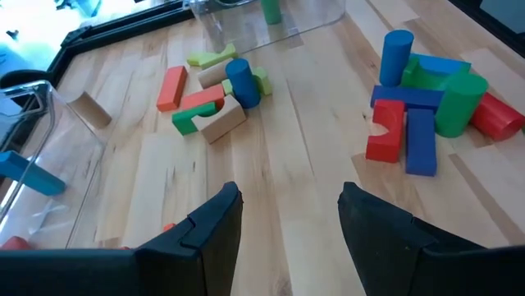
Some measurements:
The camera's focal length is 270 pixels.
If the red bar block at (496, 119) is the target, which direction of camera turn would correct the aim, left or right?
right

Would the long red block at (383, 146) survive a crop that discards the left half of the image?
yes

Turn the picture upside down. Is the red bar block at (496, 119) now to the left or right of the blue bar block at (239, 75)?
left

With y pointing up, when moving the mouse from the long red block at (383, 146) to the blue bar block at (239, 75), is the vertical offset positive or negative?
positive

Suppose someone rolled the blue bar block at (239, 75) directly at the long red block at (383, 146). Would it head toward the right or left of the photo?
right

